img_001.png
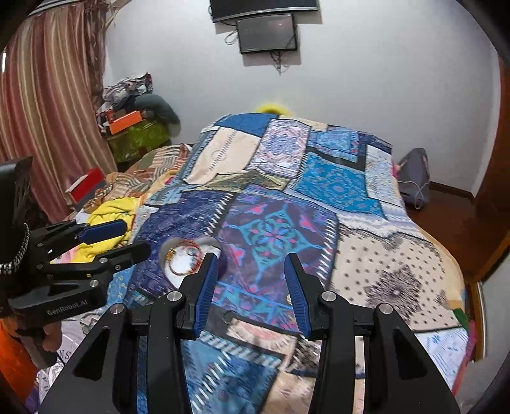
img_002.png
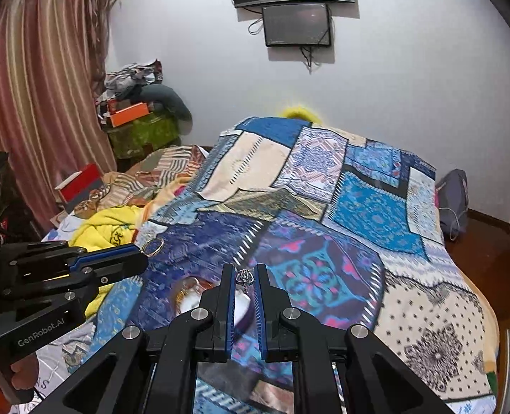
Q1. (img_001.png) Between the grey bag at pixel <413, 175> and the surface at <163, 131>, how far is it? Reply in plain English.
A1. The real-world distance between the surface at <163, 131> and the grey bag at pixel <413, 175> is approximately 2106 mm.

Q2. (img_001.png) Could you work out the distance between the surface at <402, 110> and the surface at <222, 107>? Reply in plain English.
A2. The actual distance between the surface at <402, 110> and the surface at <222, 107> is close to 1417 mm.

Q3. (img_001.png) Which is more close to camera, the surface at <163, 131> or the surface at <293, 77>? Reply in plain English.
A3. Comparing the surface at <163, 131> and the surface at <293, 77>, the smaller distance from the camera belongs to the surface at <293, 77>.

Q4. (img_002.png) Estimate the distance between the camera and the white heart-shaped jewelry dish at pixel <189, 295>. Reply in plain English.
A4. The estimated depth of the white heart-shaped jewelry dish at pixel <189, 295> from the camera is 250 mm.

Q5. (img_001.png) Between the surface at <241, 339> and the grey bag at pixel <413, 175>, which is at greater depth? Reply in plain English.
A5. Given the surface at <241, 339> and the grey bag at pixel <413, 175>, the farther one from the lens is the grey bag at pixel <413, 175>.

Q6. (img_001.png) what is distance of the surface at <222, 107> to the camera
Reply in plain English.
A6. Measured from the camera, the surface at <222, 107> is 1438 mm away.

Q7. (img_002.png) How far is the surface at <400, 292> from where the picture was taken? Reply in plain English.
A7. Seen from the camera, the surface at <400, 292> lies at a depth of 244 mm.

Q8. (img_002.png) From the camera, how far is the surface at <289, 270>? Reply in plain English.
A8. Looking through the camera, the surface at <289, 270> is about 290 mm away.

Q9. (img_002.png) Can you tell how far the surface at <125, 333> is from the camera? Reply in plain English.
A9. The range from the camera to the surface at <125, 333> is 58 mm.

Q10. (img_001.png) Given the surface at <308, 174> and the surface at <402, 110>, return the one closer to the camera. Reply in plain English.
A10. The surface at <308, 174> and the surface at <402, 110> differ in depth, and the closer of them is the surface at <308, 174>.

